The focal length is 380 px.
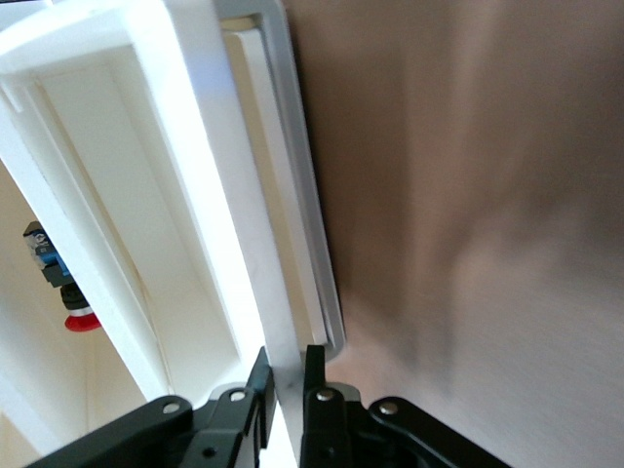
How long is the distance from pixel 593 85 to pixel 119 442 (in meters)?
0.155

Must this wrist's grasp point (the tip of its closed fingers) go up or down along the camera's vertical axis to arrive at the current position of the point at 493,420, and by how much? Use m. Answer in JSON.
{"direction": "down", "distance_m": 0.031}

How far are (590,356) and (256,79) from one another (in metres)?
0.213

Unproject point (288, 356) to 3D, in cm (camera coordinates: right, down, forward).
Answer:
(-1.0, 4.5, 14.4)

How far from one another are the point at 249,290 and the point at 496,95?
0.107m

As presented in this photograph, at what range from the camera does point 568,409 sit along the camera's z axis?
0.147 meters

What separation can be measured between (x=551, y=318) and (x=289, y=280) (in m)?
0.193

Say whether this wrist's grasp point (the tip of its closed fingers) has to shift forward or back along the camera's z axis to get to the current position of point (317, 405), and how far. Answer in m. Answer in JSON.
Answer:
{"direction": "back", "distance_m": 0.050}

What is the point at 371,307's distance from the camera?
0.872ft

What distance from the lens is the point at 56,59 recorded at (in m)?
0.181

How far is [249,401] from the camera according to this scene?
0.115 meters

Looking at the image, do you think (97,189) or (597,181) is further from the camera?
(97,189)

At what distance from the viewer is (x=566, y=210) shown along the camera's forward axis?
119 mm

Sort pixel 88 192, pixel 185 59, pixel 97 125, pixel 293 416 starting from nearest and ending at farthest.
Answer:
pixel 185 59
pixel 293 416
pixel 88 192
pixel 97 125

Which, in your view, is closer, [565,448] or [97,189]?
[565,448]

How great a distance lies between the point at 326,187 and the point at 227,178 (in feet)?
0.501

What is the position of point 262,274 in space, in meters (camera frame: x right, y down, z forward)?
(-0.018, 0.012, 0.128)

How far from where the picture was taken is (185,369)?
0.334 metres

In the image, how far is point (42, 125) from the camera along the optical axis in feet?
0.689

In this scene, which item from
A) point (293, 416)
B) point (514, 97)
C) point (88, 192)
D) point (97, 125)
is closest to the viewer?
point (514, 97)

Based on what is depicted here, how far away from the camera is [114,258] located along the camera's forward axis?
0.266 metres

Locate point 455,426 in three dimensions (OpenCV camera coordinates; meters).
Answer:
(0.084, 0.113, 0.225)

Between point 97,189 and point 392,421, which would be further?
point 97,189

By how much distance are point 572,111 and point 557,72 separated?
0.012m

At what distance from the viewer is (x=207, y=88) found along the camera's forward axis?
0.104m

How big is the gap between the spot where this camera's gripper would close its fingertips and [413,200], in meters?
0.102

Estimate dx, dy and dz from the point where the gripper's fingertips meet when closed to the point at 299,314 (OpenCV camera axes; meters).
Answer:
(-0.002, 0.002, 0.153)
